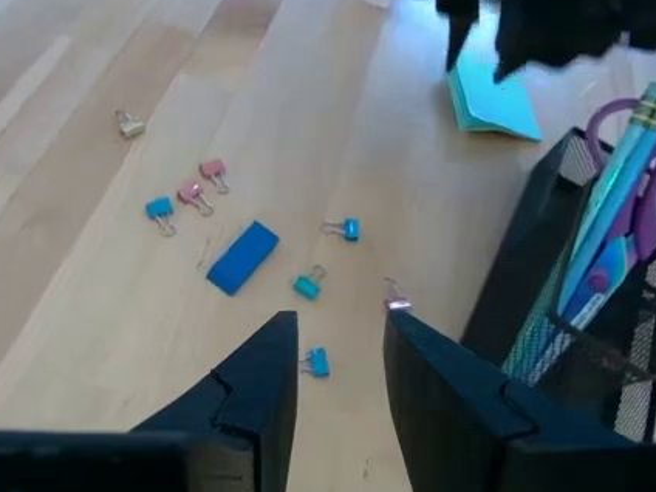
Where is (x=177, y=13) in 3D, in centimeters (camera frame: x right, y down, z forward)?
(-12.5, -19.2, 40.2)

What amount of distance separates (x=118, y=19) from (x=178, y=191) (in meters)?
0.174

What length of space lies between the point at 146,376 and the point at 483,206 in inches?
10.64

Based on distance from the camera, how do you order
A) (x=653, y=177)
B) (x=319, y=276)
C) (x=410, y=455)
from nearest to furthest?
(x=410, y=455)
(x=653, y=177)
(x=319, y=276)

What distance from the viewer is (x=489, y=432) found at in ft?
0.200

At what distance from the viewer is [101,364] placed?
0.247 metres

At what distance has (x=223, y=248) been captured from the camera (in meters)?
0.304

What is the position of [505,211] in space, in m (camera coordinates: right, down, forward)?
(0.133, -0.026, 0.393)

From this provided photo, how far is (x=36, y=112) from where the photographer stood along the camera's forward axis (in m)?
0.311

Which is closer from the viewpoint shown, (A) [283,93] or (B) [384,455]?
(B) [384,455]

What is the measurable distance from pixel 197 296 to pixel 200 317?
14mm

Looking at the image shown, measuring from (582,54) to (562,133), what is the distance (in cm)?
17.9

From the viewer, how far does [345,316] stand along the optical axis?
31.0 cm

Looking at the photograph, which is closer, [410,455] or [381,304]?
[410,455]

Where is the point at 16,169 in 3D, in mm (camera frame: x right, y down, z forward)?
(-187, -46, 283)

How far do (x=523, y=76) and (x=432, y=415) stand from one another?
18.96 inches

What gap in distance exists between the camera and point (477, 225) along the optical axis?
1.241 ft

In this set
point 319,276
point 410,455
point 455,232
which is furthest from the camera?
point 455,232

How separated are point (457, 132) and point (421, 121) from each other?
0.103ft

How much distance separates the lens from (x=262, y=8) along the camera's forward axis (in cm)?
43.4

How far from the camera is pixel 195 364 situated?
0.265m

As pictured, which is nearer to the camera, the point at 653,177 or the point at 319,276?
the point at 653,177

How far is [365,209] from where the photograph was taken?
0.356 meters
